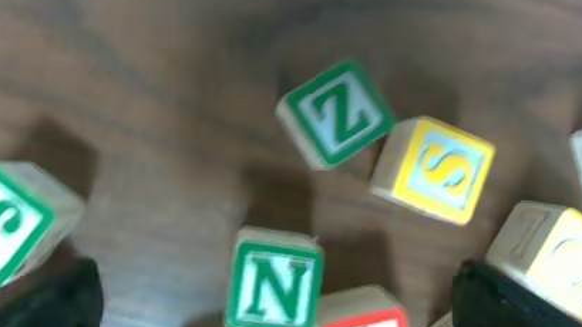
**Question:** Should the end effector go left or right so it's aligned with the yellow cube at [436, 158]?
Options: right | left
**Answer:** right

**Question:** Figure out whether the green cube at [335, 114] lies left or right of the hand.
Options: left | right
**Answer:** right

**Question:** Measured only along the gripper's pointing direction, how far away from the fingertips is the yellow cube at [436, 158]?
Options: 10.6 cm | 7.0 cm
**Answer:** 7.0 cm

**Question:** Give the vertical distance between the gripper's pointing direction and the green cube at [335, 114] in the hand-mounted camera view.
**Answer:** 0.4 cm up.

